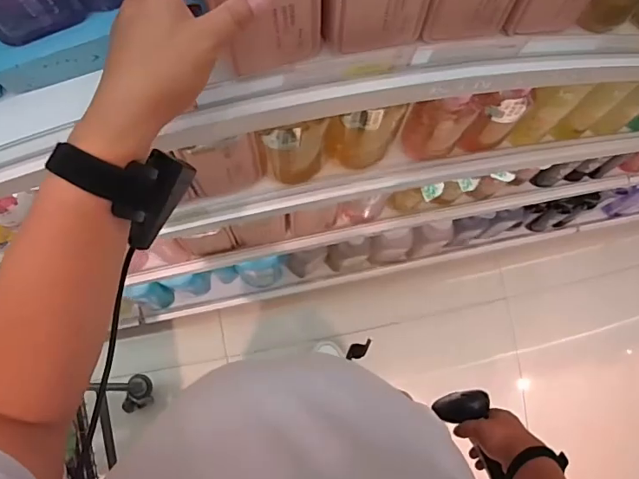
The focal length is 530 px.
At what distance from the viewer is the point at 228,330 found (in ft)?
4.481

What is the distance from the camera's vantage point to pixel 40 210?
0.915 feet

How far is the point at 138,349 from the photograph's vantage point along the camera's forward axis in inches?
51.21

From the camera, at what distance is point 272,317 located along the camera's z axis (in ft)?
4.629

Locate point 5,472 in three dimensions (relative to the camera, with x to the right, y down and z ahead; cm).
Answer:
(-16.4, 12.4, 22.8)

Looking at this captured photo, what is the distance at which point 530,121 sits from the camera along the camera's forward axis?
679mm

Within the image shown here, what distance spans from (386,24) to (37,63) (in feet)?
0.951

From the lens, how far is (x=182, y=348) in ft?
4.416

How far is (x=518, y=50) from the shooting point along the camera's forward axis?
1.448ft

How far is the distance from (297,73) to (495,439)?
1.482 feet

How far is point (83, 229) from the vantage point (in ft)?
0.923

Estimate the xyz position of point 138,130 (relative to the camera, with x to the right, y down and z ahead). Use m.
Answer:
(-0.103, -0.066, 0.296)

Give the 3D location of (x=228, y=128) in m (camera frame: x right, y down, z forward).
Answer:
(-0.074, -0.095, 0.445)

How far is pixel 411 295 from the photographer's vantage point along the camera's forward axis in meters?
1.418

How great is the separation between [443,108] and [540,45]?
0.597ft
